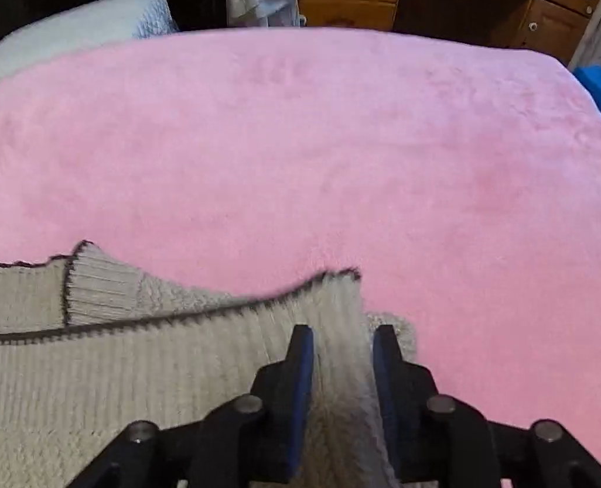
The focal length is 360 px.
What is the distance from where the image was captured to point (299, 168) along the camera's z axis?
0.263 meters

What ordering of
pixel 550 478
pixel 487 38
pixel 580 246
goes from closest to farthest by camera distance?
1. pixel 550 478
2. pixel 580 246
3. pixel 487 38

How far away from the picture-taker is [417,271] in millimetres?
222

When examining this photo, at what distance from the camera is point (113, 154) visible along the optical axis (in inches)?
10.38

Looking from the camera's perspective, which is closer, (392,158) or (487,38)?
(392,158)

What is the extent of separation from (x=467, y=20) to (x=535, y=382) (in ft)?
4.244

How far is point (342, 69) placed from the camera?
1.137 feet

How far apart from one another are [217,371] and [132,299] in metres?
0.069

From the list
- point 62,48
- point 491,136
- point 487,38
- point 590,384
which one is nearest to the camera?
point 590,384

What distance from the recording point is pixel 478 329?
0.660 ft

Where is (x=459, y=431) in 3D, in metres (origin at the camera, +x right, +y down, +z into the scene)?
(0.033, 0.041, 0.064)

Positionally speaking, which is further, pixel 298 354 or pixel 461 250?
pixel 461 250

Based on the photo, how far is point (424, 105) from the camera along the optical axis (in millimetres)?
322

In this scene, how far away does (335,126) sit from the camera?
0.293 meters

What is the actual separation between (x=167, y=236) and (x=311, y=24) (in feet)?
3.201

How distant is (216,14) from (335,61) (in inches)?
29.10

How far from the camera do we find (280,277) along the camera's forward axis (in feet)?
0.707

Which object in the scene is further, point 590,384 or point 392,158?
point 392,158

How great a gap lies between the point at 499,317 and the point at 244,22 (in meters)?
0.990

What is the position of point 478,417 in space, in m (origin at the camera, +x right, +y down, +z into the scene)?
(0.040, 0.040, 0.068)

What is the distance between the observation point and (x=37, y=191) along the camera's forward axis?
0.794 feet

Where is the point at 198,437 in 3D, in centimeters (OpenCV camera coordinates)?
(-2.3, 4.1, 6.7)

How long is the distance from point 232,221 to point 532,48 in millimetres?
1434
